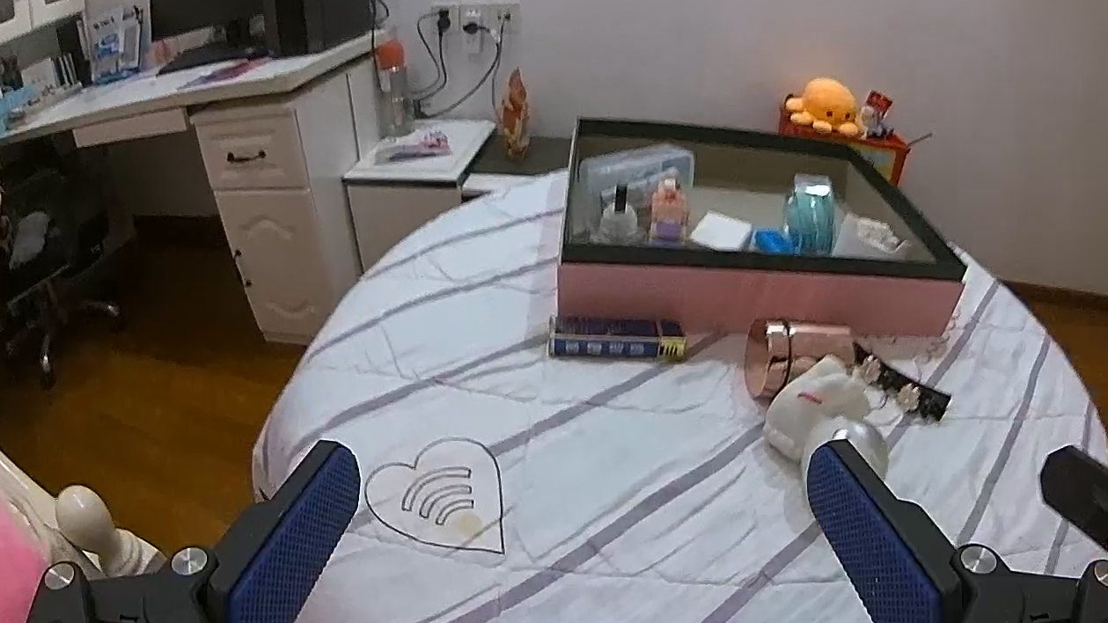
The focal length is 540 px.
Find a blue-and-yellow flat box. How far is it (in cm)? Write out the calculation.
Location: (616, 339)
Edges: (550, 336), (688, 341)
Apparent size = √((688 − 550)² + (341 − 336)²) = 138 px
Real size ≈ 8.0 cm
Depth = focal length × real size / apparent size = 540 × 8.0 / 138 = 31.3 cm
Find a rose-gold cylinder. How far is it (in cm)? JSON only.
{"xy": [799, 352], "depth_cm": 26.9}
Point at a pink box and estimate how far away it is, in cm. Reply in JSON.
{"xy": [755, 295], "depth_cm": 31.9}
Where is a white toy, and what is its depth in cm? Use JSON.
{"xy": [812, 409], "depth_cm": 23.3}
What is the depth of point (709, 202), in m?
0.478
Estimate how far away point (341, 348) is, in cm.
30.5
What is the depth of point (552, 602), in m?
0.189
